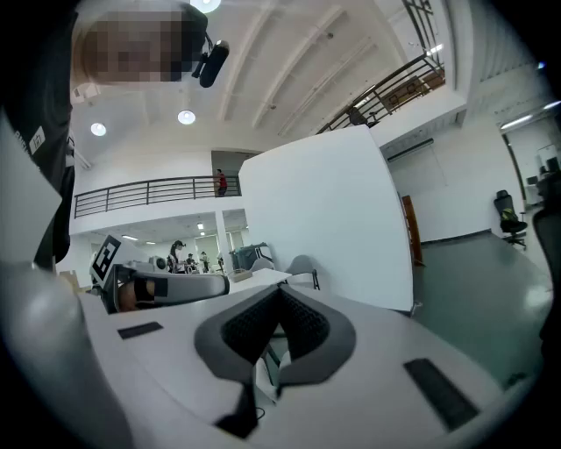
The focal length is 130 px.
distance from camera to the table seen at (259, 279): 1.32 meters
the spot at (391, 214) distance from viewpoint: 1.01 meters
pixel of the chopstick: chopstick not visible
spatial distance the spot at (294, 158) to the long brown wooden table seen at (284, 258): not in this picture
